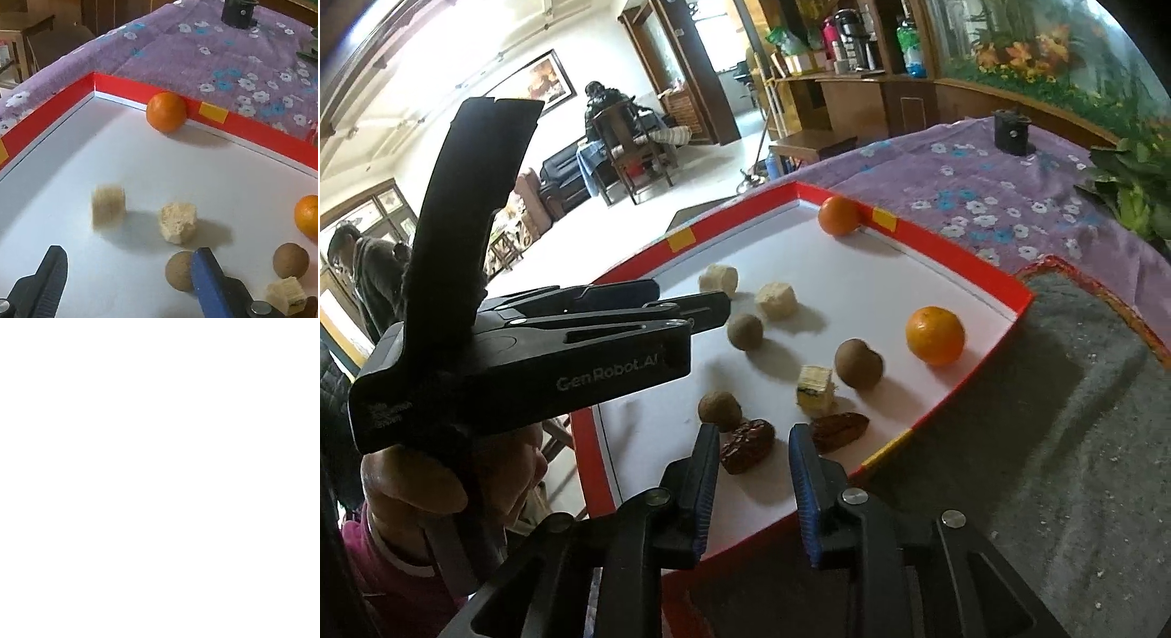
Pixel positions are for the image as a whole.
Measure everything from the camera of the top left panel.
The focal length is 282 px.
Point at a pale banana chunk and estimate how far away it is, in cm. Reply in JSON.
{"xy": [108, 206], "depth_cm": 16.6}
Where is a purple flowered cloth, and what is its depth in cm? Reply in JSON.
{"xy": [246, 48], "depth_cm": 38.4}
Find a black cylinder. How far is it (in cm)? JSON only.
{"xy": [240, 10], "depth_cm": 42.2}
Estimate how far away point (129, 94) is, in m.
0.26
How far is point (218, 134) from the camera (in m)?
0.24
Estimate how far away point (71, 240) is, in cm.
17.0
